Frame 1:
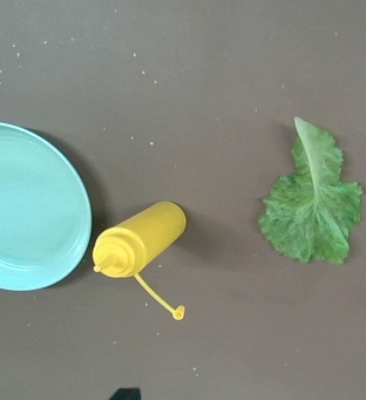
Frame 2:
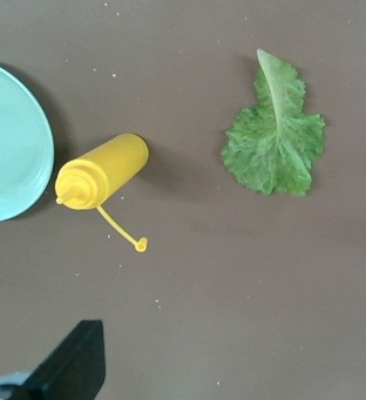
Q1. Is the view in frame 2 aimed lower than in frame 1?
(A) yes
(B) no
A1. A

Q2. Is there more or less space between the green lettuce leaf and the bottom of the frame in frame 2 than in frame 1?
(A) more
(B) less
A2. A

